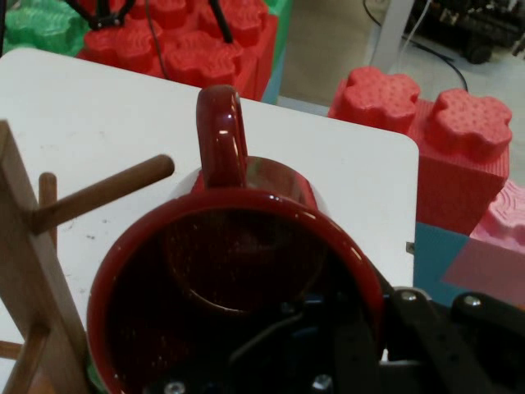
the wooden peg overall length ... 0.065 metres
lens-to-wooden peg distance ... 0.201 metres
